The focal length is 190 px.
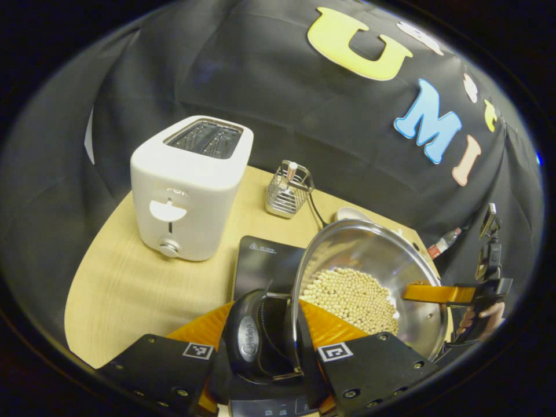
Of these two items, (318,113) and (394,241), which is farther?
(318,113)

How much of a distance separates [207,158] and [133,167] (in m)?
0.079

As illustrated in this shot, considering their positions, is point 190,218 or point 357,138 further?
point 357,138

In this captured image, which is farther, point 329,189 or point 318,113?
point 329,189

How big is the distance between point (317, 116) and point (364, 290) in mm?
495

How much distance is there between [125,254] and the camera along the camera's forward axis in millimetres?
203

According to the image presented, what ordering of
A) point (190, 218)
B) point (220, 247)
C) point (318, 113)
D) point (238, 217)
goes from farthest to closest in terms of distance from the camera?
point (318, 113) → point (238, 217) → point (220, 247) → point (190, 218)

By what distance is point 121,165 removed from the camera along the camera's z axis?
1.521 ft

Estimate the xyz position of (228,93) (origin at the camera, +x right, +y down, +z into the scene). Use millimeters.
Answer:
(-127, -350, 391)

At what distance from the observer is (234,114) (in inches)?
17.29

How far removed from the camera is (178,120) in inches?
16.44

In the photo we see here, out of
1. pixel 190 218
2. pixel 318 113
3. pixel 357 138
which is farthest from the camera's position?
pixel 357 138

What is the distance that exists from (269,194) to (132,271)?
0.330 m

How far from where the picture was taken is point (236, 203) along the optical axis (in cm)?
40.2

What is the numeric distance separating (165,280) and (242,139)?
10.34 inches

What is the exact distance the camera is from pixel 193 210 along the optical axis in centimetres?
17.6

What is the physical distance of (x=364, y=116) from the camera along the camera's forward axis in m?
0.463

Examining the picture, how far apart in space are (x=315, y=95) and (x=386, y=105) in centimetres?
24.7

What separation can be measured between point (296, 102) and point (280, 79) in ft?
0.289

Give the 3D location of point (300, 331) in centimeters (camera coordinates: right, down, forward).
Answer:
(1.3, 7.7, 8.0)

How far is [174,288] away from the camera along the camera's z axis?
208 mm

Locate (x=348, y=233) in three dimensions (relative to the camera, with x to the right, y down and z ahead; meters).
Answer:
(0.089, 0.036, 0.221)

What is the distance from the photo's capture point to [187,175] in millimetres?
153
